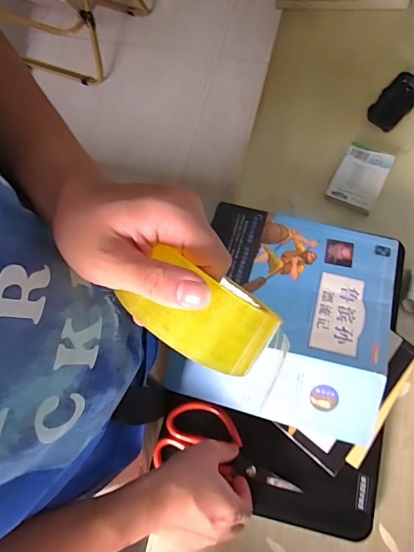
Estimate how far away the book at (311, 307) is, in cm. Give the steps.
Endpoints: (167, 355), (378, 414)
Physical size ≈ 24.3 cm
Size in the image = √((378 − 167)² + (414 − 355)²) = 219 px
Focal length ≈ 410 px
Distance from the camera = focal length × physical size ÷ size in the image = 410 × 24.3 ÷ 219 = 45.5 cm
